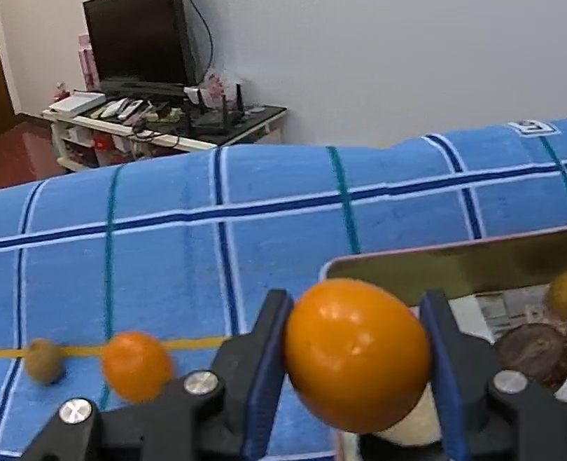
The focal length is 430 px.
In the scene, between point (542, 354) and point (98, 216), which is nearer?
point (542, 354)

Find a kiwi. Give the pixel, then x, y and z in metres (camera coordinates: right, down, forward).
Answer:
(44, 361), at (-0.145, 0.079, 0.219)

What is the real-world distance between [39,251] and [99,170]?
76 mm

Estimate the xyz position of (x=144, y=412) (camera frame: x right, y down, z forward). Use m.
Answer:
(-0.030, 0.037, 0.080)

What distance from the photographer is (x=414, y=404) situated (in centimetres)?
9.4

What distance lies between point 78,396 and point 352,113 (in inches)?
51.75

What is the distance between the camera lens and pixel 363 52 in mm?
1244

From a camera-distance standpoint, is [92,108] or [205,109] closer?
[205,109]

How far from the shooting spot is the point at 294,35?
1.36m

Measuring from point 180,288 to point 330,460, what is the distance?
0.441 ft

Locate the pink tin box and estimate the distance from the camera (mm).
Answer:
(515, 244), 206 mm

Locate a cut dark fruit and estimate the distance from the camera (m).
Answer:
(533, 349), 0.165 m

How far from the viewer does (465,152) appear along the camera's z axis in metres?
0.26

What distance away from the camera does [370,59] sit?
4.073 feet

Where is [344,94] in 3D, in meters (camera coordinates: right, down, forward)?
(0.197, -0.450, 1.366)

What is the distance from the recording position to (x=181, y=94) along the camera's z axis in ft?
5.17

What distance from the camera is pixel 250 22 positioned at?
143.6cm

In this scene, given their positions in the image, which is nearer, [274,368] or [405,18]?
[274,368]

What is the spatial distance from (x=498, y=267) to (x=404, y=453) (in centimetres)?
13.0

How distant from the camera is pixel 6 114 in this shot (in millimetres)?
3492

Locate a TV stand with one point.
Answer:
[196,143]

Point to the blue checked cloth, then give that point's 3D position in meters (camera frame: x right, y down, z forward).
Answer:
(158,248), at (-0.080, 0.012, 0.265)
